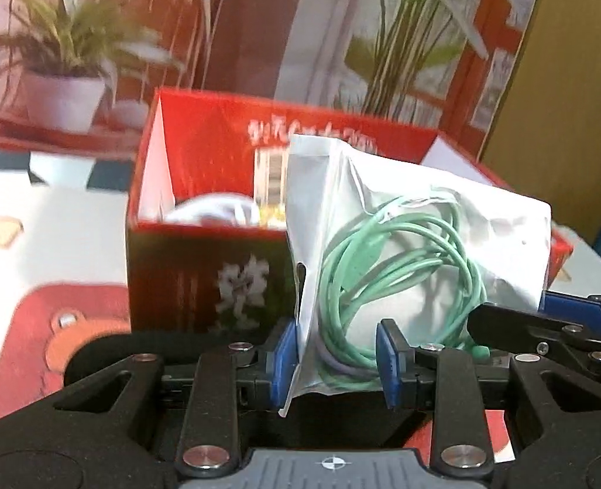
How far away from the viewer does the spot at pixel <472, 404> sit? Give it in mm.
Roughly 76 mm.
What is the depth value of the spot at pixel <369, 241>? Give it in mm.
Estimated at 152 mm.
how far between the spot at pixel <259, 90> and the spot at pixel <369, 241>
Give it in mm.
Approximately 547 mm.
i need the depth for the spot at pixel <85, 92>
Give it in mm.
That's 576 mm.
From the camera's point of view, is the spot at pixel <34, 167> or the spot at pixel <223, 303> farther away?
The spot at pixel <34, 167>.
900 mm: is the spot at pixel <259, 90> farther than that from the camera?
No.
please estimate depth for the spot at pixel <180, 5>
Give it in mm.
Its depth is about 533 mm.
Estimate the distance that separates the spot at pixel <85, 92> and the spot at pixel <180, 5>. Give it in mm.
That's roughly 193 mm.
